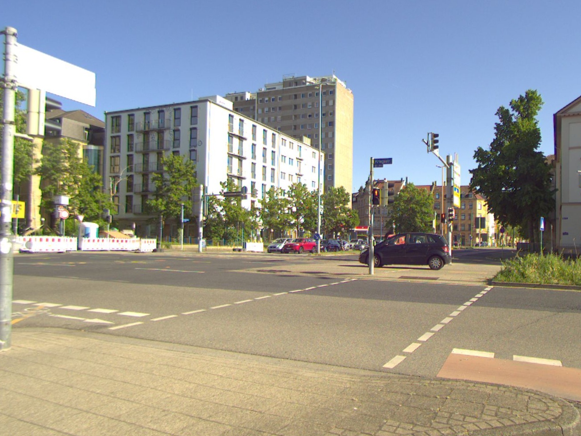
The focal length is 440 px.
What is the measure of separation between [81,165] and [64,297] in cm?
5347

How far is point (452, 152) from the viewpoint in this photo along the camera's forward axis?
26.3 metres

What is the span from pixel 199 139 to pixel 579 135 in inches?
1704

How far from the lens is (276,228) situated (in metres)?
73.6

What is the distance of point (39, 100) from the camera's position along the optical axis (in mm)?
5787

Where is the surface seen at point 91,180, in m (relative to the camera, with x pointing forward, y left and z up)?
(54.97, 23.41, 4.22)

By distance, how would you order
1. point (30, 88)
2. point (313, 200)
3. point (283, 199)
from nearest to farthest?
point (30, 88) → point (283, 199) → point (313, 200)

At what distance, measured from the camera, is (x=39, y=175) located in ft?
175

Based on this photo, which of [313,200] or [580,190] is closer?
[580,190]

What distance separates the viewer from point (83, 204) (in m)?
56.2

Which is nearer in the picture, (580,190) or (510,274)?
(510,274)

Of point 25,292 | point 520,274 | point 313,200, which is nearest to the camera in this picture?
point 25,292

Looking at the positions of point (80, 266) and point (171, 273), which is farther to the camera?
point (80, 266)

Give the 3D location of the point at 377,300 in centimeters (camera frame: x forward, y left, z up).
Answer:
(882, -181, -164)

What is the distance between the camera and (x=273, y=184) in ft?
207

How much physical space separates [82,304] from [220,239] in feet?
173

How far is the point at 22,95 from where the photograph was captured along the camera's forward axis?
5.71 metres

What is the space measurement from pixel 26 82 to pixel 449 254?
53.6 ft

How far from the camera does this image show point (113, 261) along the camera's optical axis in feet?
61.9

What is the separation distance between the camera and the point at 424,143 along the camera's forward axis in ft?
66.5

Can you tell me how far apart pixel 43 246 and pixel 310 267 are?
22601 mm

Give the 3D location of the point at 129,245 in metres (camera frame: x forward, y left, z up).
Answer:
(40.88, 14.23, -2.40)

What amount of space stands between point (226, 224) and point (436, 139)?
4040 centimetres
